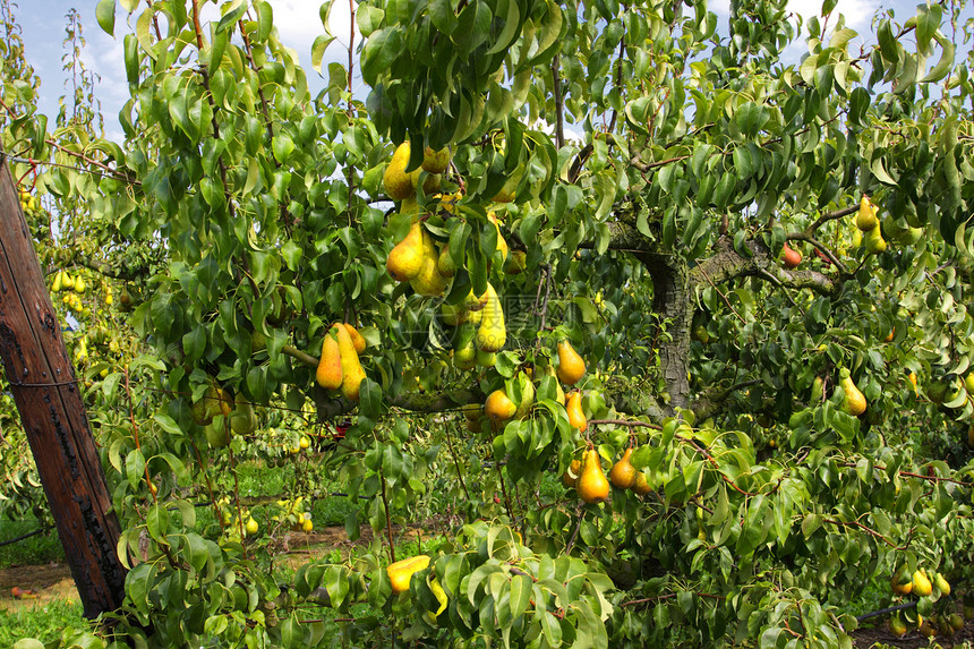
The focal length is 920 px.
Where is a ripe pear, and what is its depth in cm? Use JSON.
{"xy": [349, 364], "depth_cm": 154.2}
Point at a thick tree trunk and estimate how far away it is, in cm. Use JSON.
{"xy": [674, 323], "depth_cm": 240.8}
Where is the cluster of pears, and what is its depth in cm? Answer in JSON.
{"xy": [439, 257], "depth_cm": 134.6}
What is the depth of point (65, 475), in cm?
153.5
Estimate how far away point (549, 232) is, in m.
1.660
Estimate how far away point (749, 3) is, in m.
2.739
